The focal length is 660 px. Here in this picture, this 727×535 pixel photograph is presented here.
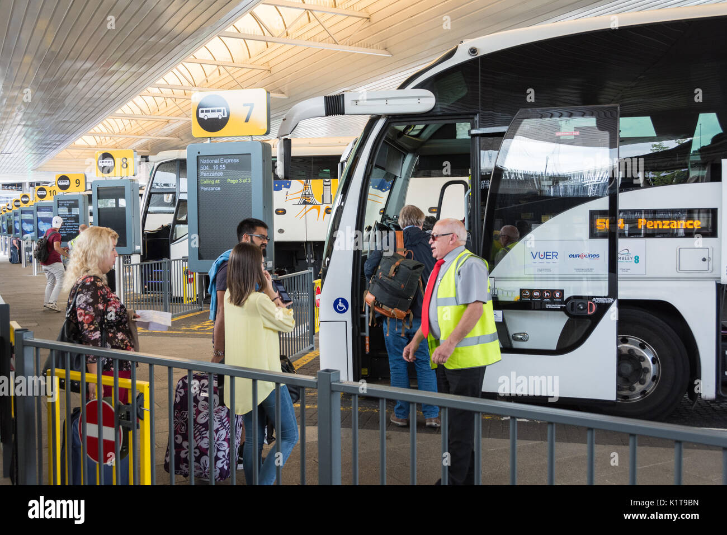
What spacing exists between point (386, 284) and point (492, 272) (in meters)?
0.96

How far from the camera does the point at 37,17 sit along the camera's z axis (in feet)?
36.7

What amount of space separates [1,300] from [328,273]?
109 inches

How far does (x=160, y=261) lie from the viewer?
13.0 m

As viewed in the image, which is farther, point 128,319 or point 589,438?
point 128,319

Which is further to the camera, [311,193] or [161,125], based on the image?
[161,125]

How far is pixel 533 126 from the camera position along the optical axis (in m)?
5.63

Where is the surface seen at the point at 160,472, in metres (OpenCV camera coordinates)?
(-1.46, 1.47, 4.75)

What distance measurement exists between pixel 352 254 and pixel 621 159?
2.48 metres

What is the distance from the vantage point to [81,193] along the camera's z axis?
2388 centimetres

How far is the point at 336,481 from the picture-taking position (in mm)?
2611

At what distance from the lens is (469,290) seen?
161 inches

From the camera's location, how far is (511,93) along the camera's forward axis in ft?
18.7

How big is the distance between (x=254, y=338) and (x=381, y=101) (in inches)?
113

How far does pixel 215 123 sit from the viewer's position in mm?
7402

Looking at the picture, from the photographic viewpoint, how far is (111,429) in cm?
344

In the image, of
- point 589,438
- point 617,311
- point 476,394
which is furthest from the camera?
point 617,311

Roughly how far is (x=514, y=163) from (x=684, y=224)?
1442 millimetres

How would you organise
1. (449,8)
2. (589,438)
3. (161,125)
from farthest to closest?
(161,125)
(449,8)
(589,438)

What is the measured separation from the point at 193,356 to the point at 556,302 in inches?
213

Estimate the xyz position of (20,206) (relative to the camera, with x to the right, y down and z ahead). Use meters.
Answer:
(-20.08, -3.59, 38.84)

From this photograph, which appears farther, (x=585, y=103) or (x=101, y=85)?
(x=101, y=85)

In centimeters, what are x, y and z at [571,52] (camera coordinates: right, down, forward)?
(174, -180, 556)
